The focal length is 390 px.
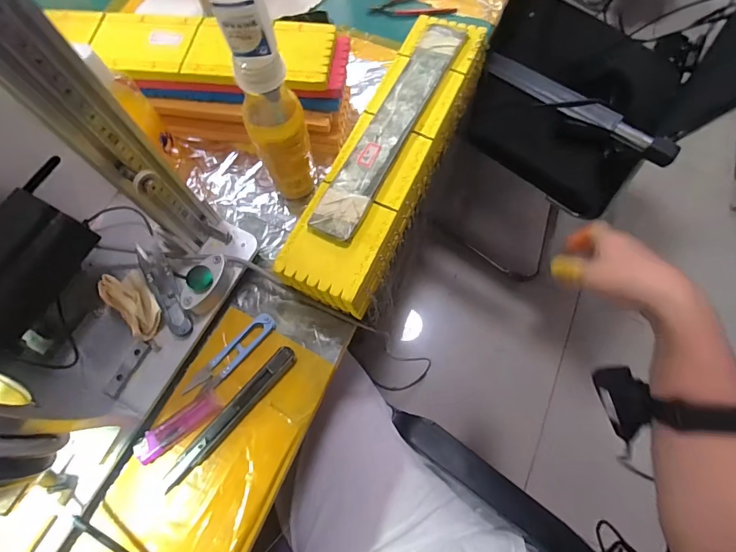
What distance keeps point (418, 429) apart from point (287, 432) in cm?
21.1

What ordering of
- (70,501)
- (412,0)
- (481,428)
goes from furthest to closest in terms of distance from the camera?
1. (481,428)
2. (412,0)
3. (70,501)

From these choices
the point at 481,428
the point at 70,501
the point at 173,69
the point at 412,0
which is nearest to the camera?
the point at 70,501

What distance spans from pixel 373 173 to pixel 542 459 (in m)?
0.96

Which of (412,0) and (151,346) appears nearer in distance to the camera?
(151,346)

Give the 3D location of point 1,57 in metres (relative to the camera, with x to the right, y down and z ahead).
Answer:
(-0.181, -0.108, 0.193)

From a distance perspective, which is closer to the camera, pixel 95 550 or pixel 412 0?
pixel 95 550

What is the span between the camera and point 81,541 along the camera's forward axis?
0.33 metres

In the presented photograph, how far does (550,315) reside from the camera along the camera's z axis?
117.5 cm

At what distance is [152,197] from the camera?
314 millimetres

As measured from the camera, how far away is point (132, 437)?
1.114 feet

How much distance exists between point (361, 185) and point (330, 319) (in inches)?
5.34

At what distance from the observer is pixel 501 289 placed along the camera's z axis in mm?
1205

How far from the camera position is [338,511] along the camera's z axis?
475 mm

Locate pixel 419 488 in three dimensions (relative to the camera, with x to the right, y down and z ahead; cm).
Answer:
(6.4, 26.3, 48.5)

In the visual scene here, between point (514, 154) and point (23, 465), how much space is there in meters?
0.90

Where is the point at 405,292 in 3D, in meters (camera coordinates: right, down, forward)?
(0.110, 0.048, 1.164)

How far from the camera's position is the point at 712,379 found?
1.125 ft

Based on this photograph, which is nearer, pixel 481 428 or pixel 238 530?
pixel 238 530

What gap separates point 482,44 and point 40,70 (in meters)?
0.40

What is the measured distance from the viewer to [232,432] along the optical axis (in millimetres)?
349

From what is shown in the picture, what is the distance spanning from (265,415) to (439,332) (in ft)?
2.80

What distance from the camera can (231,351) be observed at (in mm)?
376
